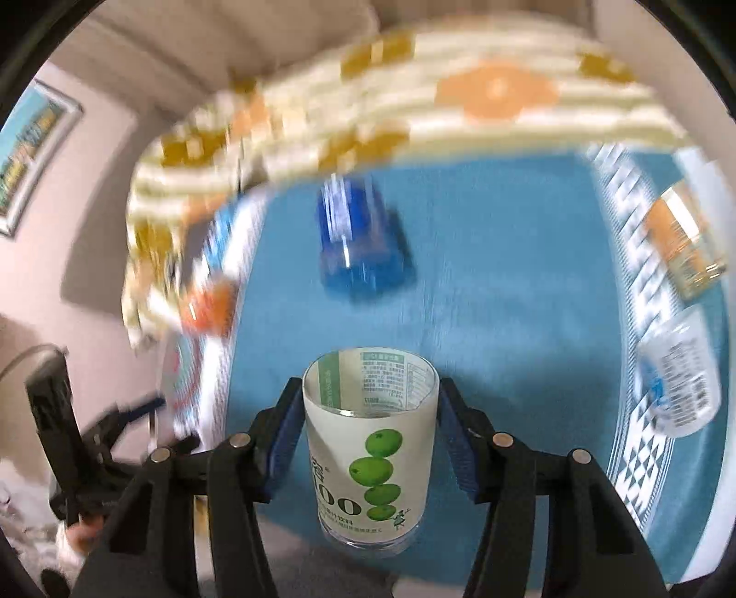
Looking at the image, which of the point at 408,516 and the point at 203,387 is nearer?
the point at 408,516

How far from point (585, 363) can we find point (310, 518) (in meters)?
0.28

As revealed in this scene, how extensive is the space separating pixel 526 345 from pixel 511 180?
0.15 meters

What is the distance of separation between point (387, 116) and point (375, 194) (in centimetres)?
49.7

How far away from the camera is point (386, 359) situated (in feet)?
0.41

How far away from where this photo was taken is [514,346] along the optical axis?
0.633 feet

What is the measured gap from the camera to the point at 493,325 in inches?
7.99

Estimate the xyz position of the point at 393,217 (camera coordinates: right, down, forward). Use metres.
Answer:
(0.025, -0.093, 0.263)

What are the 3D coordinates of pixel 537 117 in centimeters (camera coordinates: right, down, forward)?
(34.5, -40.1, 39.5)

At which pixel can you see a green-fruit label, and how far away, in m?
(370, 441), 0.086 m

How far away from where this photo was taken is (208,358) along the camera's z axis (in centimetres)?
33.9

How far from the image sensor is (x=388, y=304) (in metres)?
0.24

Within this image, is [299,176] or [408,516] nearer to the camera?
[408,516]

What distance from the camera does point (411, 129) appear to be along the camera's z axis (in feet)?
1.71

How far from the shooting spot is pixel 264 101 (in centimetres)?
83.0

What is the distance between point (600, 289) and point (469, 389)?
136 mm

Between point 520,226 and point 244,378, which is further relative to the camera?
point 244,378

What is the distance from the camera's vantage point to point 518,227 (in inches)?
8.25
